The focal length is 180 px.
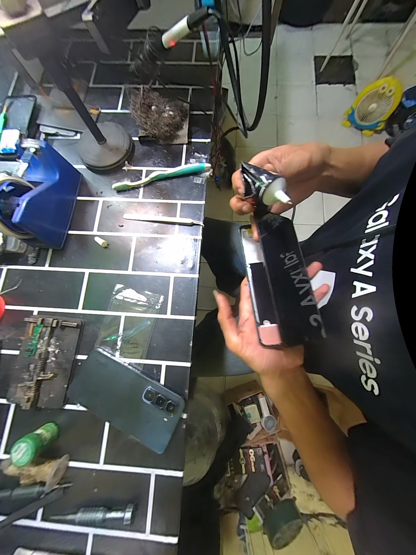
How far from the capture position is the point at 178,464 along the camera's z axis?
0.820ft

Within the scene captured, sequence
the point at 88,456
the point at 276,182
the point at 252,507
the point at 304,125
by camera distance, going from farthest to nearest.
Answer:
the point at 304,125, the point at 252,507, the point at 88,456, the point at 276,182

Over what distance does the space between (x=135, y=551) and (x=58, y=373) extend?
0.253 metres

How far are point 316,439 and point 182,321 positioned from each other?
23.3 cm

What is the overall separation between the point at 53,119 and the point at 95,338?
452 millimetres

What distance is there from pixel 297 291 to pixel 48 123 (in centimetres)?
58.6

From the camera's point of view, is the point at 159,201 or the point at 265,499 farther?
the point at 265,499

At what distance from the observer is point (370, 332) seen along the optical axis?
0.195 m

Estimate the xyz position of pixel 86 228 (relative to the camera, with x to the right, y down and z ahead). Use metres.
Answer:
(-0.226, -0.091, 0.327)

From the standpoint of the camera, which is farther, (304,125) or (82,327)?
(304,125)

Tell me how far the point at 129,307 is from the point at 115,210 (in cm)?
18.5

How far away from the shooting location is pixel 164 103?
0.345 meters

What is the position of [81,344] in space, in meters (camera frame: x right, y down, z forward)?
(-0.204, 0.109, 0.284)

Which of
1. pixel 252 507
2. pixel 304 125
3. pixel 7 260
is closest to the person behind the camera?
pixel 7 260

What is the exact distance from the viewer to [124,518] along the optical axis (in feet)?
0.737

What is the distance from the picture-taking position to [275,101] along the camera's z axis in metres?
1.513

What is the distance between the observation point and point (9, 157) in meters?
0.336

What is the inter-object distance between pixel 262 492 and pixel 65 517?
85.1 centimetres

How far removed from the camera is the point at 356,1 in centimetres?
123.1

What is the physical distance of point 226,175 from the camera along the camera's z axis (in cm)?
116.9

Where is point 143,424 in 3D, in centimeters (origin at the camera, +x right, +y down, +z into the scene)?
(-9.2, 20.8, 25.0)

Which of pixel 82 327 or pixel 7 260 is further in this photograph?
pixel 7 260

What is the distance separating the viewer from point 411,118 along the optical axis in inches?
44.80
